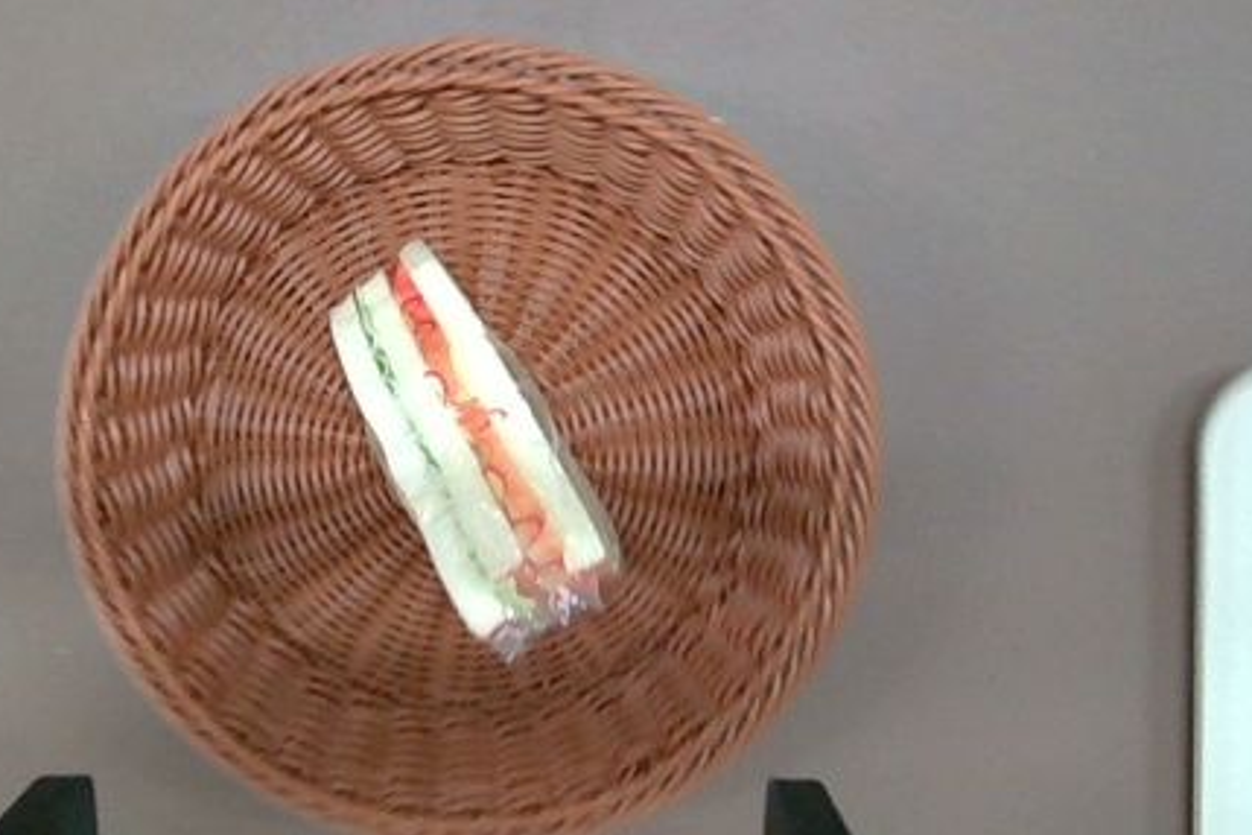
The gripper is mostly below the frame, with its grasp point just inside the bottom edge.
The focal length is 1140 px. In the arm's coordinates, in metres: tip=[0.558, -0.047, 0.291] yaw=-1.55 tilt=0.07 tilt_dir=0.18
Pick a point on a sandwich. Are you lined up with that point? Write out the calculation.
Sandwich: pixel (468, 451)
Going straight down, the gripper lands at: (487, 548)
Gap right in the picture: about -0.006 m
Gap up in the picture: about 0.027 m
Picture right, in the arm's axes = (cos(yaw), sin(yaw)) = (cos(-1.55), sin(-1.55)) = (0.021, -1.000)
Picture up, in the arm's axes = (-sin(yaw), cos(yaw)) = (1.000, 0.021)
Move = gap right * picture right + gap up * picture up = -0.006 * (0.021, -1.000) + 0.027 * (1.000, 0.021) = (0.027, 0.007) m
Target = tip + move = (0.558, -0.047) + (0.027, 0.007) = (0.585, -0.040) m
Distance to move = sqrt(0.027^2 + 0.007^2) = 0.028 m
Lined up (within 0.02 m)? 0.028 >= 0.02, so no
